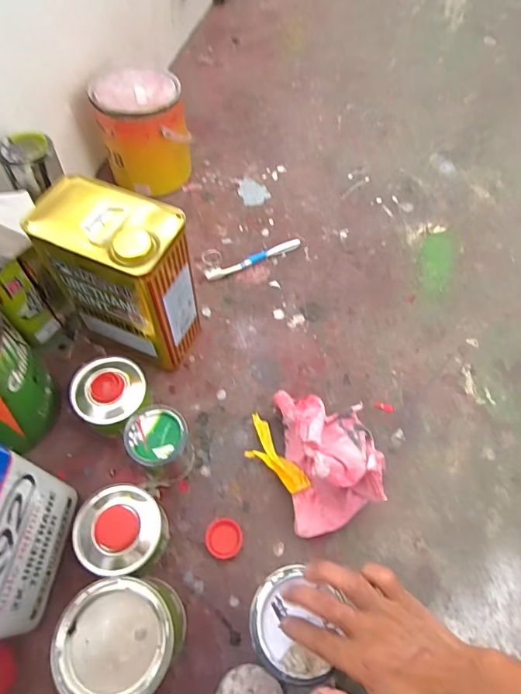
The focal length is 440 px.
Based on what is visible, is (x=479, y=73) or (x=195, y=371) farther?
(x=479, y=73)

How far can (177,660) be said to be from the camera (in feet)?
1.709

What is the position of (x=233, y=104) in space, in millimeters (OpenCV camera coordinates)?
(-63, -569, 1033)

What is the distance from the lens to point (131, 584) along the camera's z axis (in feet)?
1.446

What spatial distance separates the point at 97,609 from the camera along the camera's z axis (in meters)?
0.436

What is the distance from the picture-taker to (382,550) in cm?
58.0

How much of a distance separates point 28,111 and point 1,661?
0.760 m

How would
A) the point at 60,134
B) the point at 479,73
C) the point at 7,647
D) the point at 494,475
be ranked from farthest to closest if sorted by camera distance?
the point at 479,73 → the point at 60,134 → the point at 494,475 → the point at 7,647

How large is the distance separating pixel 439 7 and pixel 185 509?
1.554 m

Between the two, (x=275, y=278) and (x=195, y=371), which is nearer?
(x=195, y=371)

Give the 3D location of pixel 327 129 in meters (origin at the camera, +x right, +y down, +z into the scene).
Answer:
(0.152, -0.492, 0.998)

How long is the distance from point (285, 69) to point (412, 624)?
1.190m

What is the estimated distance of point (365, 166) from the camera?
0.938 metres

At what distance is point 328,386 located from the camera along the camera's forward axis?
2.283 ft

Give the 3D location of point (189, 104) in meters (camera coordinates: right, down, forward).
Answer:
(-0.165, -0.566, 1.029)

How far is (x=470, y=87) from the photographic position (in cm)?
107.7

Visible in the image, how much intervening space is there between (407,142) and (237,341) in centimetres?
62.8

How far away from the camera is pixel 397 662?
36.7 cm

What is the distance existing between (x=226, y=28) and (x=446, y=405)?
1.164 meters

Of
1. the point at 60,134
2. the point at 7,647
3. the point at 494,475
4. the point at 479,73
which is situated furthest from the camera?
the point at 479,73

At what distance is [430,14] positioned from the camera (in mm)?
1291

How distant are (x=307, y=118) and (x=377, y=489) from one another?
0.842 metres
